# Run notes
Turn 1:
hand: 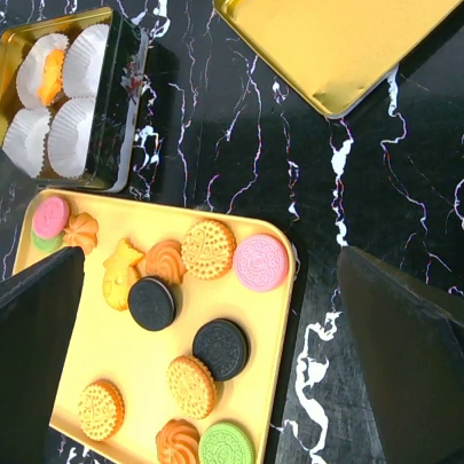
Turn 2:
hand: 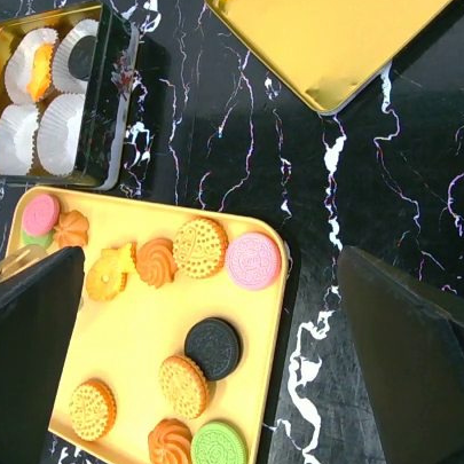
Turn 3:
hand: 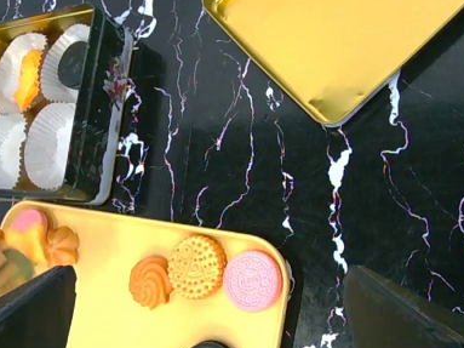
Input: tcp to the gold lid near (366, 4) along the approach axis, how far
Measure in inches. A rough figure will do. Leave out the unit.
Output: 10
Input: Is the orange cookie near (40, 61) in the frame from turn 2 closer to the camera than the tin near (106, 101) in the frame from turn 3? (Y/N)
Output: N
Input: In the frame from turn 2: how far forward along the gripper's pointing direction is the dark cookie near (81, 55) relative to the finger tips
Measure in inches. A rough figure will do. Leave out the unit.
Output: 13
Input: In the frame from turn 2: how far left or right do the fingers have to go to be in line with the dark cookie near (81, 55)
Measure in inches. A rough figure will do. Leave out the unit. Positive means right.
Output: -5
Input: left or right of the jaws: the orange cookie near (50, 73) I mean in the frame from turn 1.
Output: left
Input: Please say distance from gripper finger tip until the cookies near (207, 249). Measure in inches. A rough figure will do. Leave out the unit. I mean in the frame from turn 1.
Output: 8
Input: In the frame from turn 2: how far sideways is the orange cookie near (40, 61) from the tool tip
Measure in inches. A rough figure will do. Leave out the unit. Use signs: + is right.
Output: -7
